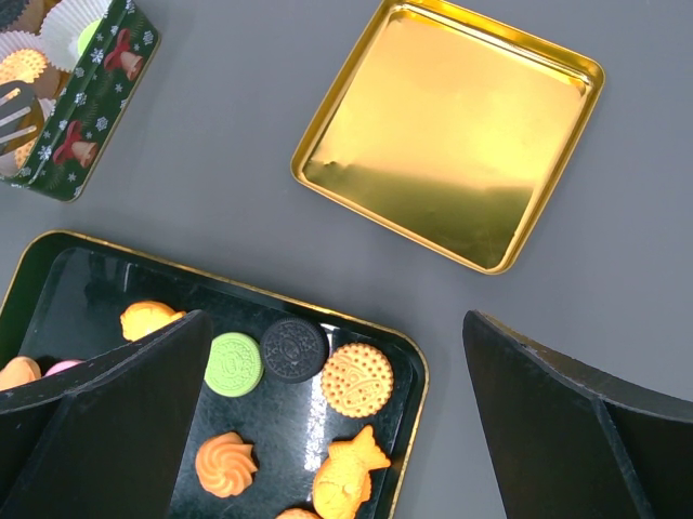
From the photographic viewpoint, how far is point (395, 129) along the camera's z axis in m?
0.317

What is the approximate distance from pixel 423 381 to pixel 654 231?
0.187 m

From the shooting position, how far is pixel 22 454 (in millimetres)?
62

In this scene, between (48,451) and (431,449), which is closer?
(48,451)

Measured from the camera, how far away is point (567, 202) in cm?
29.5

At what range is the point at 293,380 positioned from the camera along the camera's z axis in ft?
0.933

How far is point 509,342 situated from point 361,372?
0.180 m

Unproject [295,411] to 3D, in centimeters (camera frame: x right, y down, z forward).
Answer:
(-3.5, 10.3, 29.3)

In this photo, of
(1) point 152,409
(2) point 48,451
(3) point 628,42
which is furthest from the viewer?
(3) point 628,42

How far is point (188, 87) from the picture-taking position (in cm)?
34.7

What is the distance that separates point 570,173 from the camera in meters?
0.297

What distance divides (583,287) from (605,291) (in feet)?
0.048

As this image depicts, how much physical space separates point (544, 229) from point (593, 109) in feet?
0.317

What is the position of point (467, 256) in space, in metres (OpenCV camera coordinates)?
(0.084, -0.004, 0.296)

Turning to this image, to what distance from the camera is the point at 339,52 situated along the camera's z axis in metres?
0.334

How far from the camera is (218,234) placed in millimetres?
324

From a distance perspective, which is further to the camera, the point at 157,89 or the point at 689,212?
the point at 157,89
